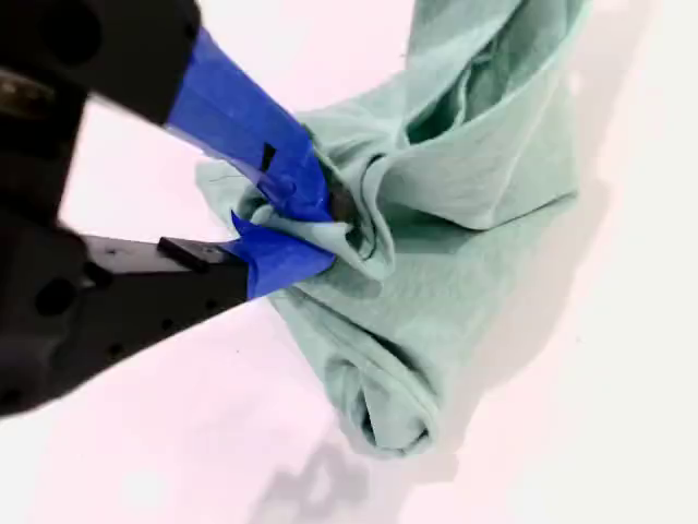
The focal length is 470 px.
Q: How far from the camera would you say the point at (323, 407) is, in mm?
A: The distance from the camera to the point at (323, 407) is 208 mm.
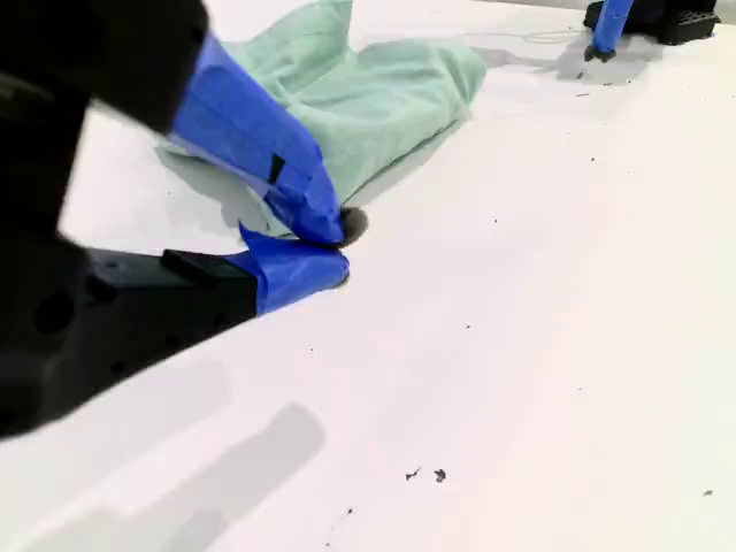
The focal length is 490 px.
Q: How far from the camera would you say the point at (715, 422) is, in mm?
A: The distance from the camera to the point at (715, 422) is 142 mm.
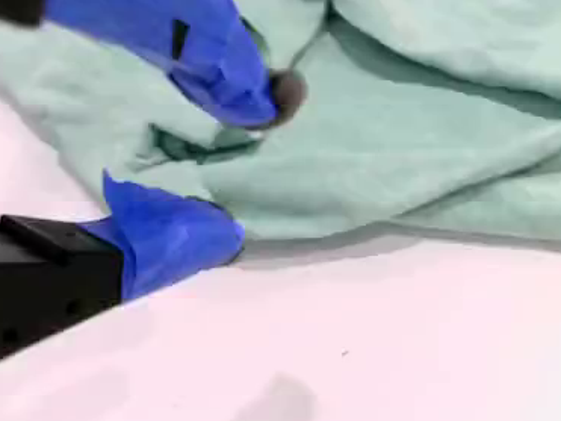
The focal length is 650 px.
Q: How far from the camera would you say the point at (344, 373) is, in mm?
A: The distance from the camera to the point at (344, 373) is 191 mm.
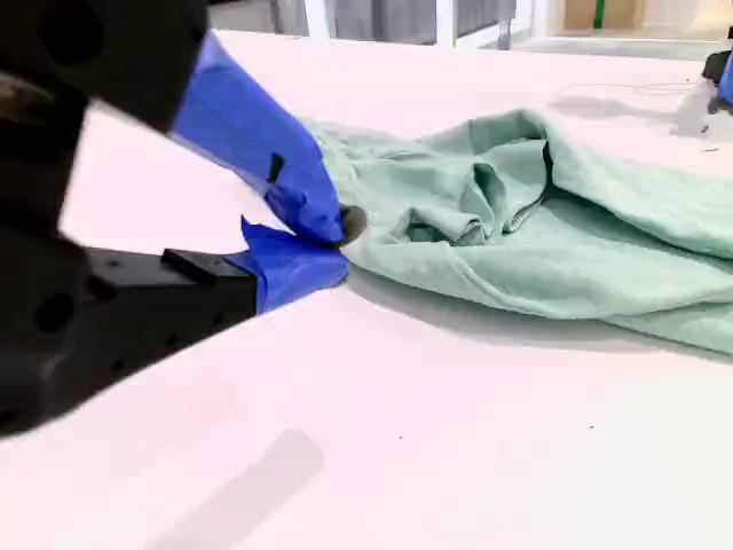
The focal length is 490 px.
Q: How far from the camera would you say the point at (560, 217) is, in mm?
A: The distance from the camera to the point at (560, 217) is 246 mm.
